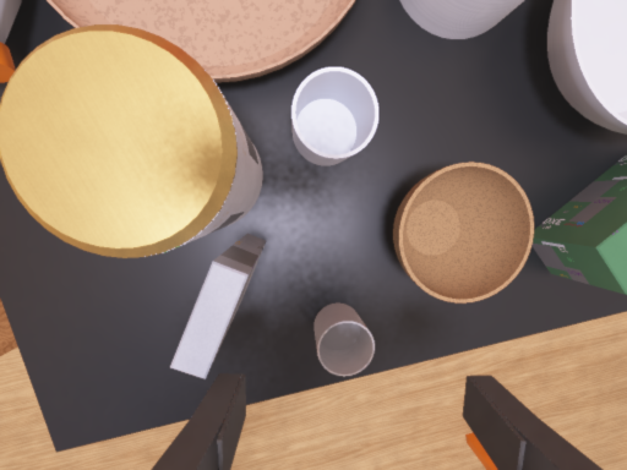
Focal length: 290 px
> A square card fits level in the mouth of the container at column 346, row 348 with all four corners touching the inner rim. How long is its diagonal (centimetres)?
3.5cm
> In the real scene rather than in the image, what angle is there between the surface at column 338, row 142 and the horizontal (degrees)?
0°
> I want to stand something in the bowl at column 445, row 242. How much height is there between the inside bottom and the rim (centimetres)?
4.1cm
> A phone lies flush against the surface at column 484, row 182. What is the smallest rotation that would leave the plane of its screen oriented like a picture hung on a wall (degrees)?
18°
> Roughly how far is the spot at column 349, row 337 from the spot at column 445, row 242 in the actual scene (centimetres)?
9.9cm
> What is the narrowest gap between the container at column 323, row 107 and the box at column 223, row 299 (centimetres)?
6.3cm
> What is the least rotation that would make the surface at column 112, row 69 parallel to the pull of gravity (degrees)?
90°
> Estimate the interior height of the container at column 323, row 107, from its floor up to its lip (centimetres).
4.2cm
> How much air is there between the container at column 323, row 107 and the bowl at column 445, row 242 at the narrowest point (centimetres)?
3.8cm
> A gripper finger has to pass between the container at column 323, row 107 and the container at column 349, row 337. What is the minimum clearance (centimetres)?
9.9cm
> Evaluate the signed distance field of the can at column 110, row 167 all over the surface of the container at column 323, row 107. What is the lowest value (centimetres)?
2.5cm
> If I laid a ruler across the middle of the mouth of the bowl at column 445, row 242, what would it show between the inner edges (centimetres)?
8.0cm
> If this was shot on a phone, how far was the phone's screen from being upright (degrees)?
82°
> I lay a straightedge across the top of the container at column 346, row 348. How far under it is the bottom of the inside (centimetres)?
2.9cm
